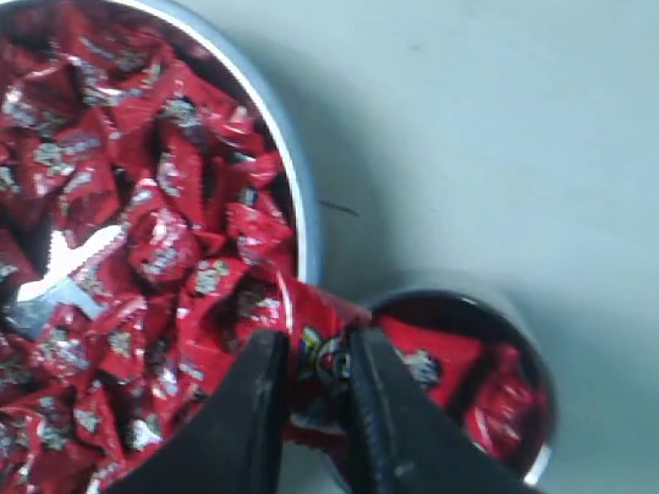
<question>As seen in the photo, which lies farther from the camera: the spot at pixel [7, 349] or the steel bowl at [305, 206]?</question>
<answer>the spot at pixel [7, 349]</answer>
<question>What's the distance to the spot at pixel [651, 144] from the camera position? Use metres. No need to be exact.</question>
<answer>about 0.23 metres</answer>
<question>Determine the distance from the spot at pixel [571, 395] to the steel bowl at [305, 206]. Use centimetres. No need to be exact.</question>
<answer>about 12 centimetres</answer>
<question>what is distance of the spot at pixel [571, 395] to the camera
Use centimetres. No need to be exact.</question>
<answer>about 24 centimetres</answer>
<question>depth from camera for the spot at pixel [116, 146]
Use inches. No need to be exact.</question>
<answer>about 9 inches</answer>
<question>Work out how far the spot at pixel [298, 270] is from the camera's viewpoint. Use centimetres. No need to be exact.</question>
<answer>about 22 centimetres</answer>
